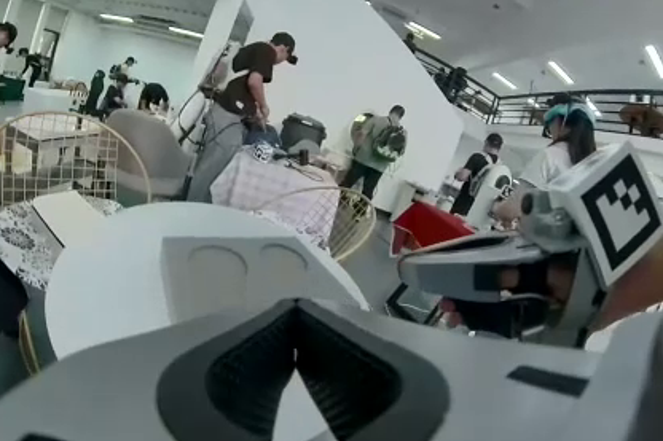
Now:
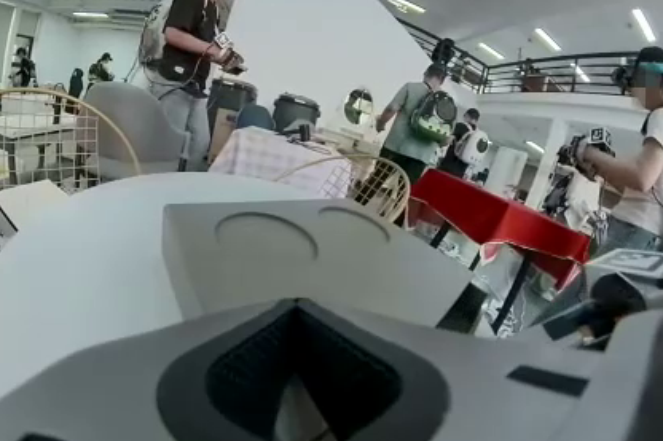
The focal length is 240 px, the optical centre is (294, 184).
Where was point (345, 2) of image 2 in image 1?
[359, 28]
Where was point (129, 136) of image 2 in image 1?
[143, 157]
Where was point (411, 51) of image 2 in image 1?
[421, 80]
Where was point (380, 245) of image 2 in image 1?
[294, 277]
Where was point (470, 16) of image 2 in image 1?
[485, 46]
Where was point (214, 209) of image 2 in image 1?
[192, 241]
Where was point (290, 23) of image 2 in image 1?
[305, 45]
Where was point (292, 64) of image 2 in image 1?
[304, 85]
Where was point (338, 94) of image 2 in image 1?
[346, 116]
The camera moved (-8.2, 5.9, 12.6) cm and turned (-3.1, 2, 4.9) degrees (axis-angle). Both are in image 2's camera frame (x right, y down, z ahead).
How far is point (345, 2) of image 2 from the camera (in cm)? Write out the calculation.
Match in image 1: (359, 28)
Lens distortion: too large to triangulate
Estimated depth ≈ 309.9 cm
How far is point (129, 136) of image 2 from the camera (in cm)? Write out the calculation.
Match in image 1: (143, 157)
Lens distortion: too large to triangulate
Estimated depth ≈ 73.6 cm
